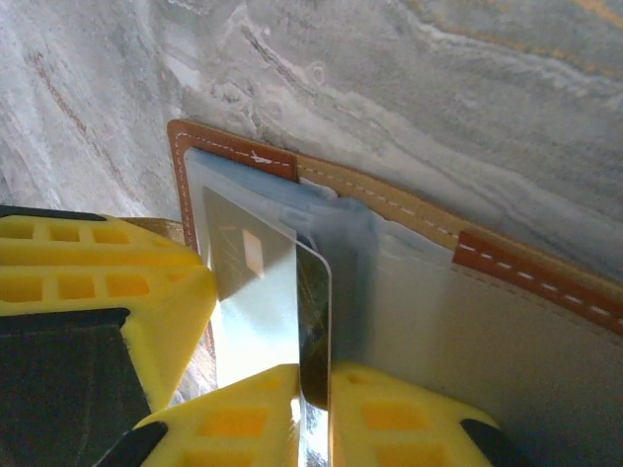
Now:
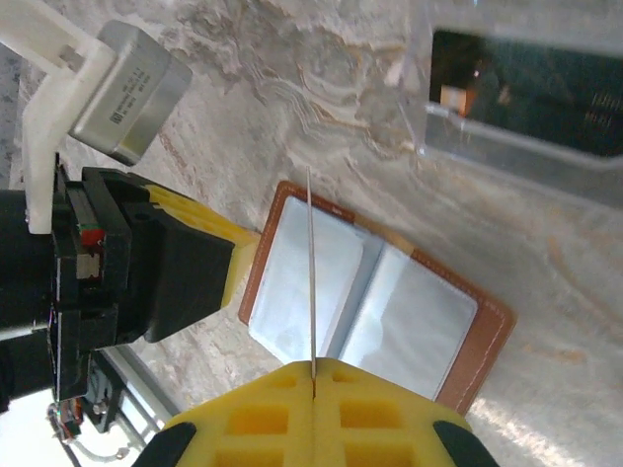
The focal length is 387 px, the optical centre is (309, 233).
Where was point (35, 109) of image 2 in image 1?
moved
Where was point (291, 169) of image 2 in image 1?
[180, 92]
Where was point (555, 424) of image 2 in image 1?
out of view
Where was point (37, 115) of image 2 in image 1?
moved
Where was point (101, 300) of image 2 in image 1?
moved
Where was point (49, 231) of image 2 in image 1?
out of view
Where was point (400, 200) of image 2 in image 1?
[386, 104]
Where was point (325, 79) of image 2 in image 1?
out of view
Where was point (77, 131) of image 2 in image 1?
moved
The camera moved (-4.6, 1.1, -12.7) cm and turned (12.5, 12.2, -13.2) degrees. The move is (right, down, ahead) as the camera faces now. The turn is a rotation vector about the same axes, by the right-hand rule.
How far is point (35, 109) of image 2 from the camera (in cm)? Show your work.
In image 1: it moved, so can't triangulate
Depth ~ 12.5 cm
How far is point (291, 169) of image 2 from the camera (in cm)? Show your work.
In image 1: (180, 92)
Lens distortion: small
With the camera's turn undone = (180, 92) rotated by (-12.5, -12.2, 13.2) degrees = (121, 138)
Disparity in x = 121 - 291 = -170 px
Pixels from centre = 121 - 309 = -188 px
Depth = (focal length * move right - pixels from centre * move ahead) / disparity = (387 * (-4.6) - (-188) * (-12.7)) / (-170) = (-1780.2 - 2387.6) / (-170) = -4167.8 / (-170) = 24.5 cm
